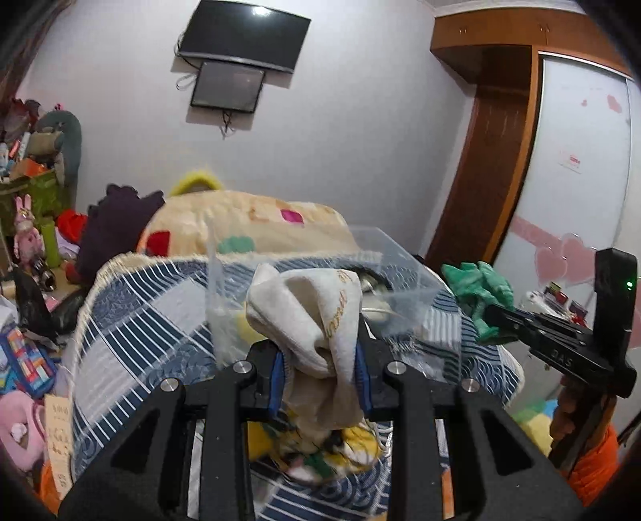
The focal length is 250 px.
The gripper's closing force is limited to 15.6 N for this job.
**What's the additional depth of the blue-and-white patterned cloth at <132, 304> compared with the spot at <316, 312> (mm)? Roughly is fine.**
Around 131mm

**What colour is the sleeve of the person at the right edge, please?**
Orange

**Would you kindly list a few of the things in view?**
Wall-mounted screens, a plastic bin, cloths, a pink bunny toy, a wardrobe

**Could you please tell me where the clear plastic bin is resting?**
The clear plastic bin is on the patterned cloth.

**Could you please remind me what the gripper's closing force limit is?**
15.6 N

